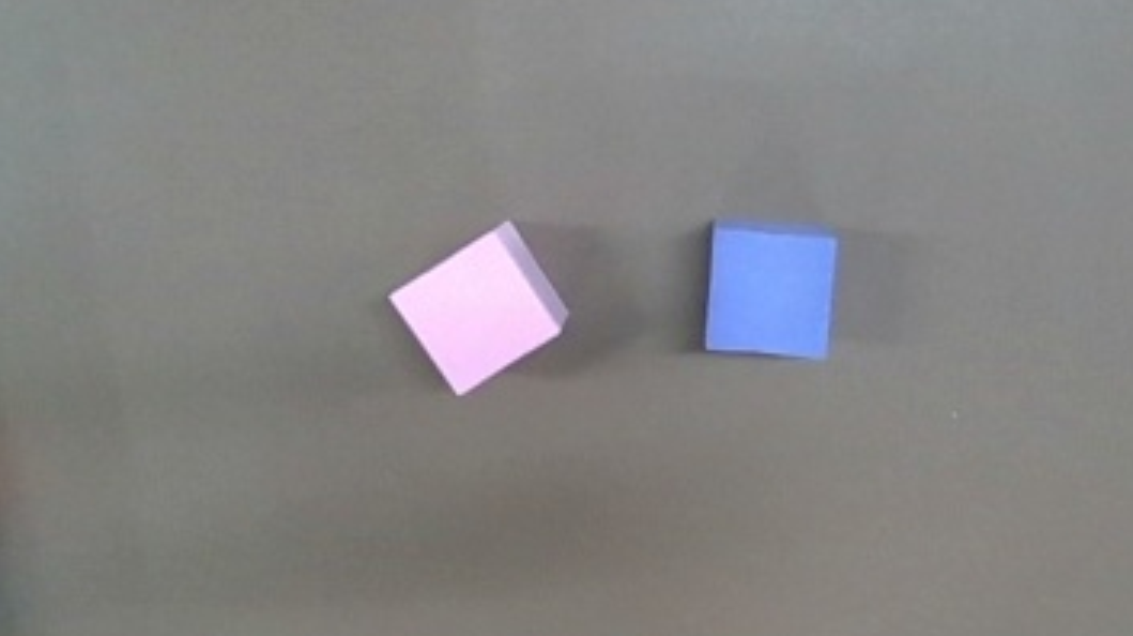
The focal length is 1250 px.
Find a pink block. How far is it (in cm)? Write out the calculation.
Location: (479, 309)
Edges: (424, 346), (540, 271)
Apparent span = sqrt((540 - 424)^2 + (346 - 271)^2) = 138 px
Actual span ≈ 6.7 cm
Depth = focal length * actual span / apparent span = 1250 * 6.7 / 138 = 60.7 cm
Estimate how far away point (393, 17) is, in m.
0.638
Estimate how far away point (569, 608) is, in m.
0.697
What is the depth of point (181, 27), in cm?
63.7
